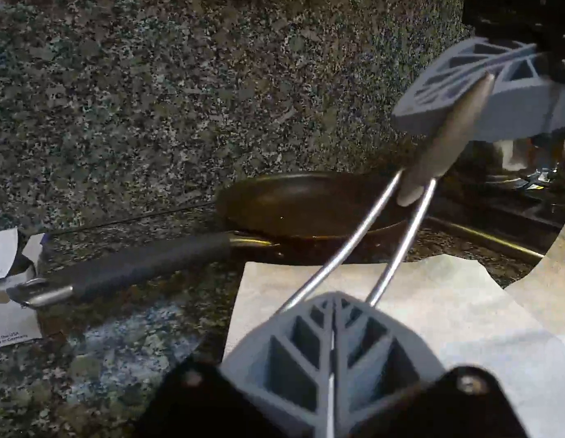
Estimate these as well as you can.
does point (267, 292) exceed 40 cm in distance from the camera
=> no
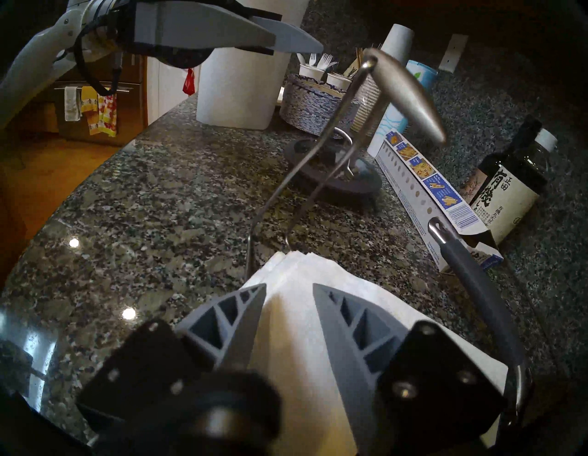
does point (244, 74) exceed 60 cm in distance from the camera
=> no
